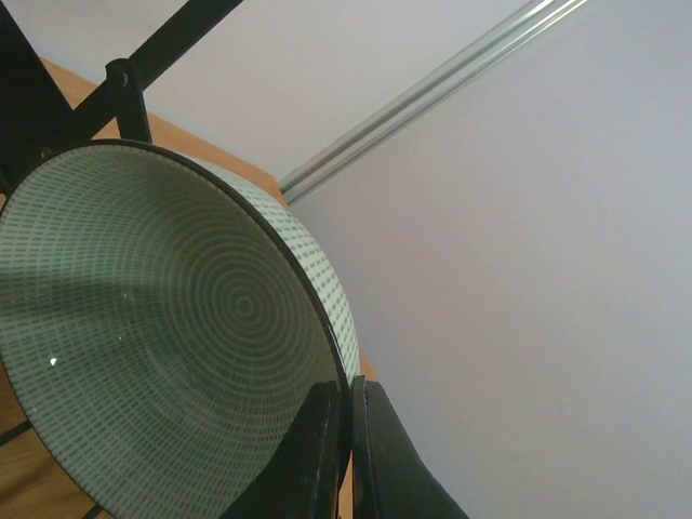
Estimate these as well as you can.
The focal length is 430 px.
closest between the spot at 183,455 and the spot at 683,263: the spot at 183,455
the spot at 279,243 distance from viewpoint: 3 inches
z offset the spot at 347,243 from the spot at 640,374: 5 inches
